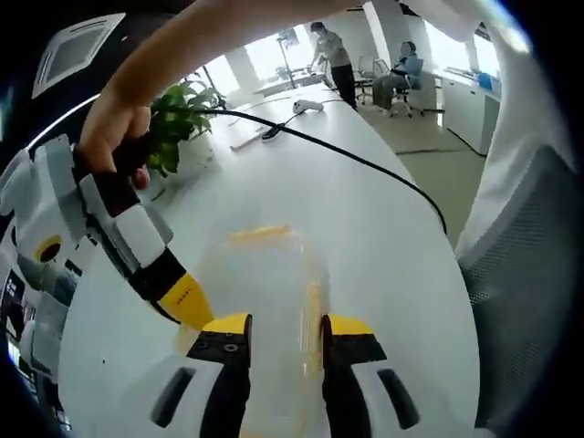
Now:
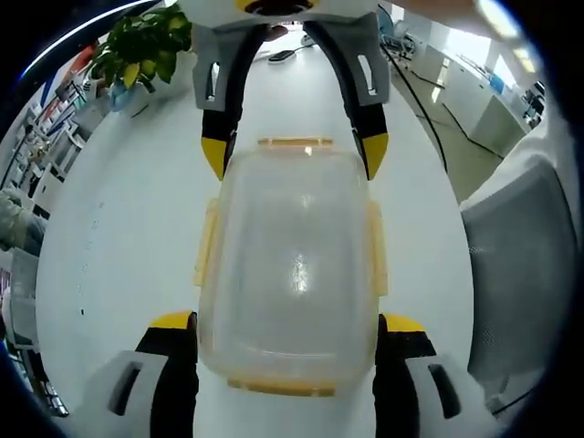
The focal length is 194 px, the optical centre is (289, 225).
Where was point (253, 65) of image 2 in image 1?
[248, 147]
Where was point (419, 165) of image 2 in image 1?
[404, 220]
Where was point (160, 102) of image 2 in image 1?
[174, 188]
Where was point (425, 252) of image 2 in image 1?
[408, 318]
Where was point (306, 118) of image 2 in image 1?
[289, 198]
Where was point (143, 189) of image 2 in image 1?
hidden
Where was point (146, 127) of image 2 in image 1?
[163, 211]
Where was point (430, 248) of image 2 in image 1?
[415, 313]
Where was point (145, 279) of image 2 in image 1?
[157, 342]
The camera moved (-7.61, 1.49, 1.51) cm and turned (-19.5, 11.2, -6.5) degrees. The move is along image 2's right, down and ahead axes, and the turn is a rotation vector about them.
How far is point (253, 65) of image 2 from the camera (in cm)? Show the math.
Match in image 1: (248, 147)
Lens distortion: too large to triangulate
Estimated depth ≈ 40.7 cm
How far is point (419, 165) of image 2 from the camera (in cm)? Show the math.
Match in image 1: (404, 220)
Lens distortion: too large to triangulate
Estimated depth ≈ 22.4 cm
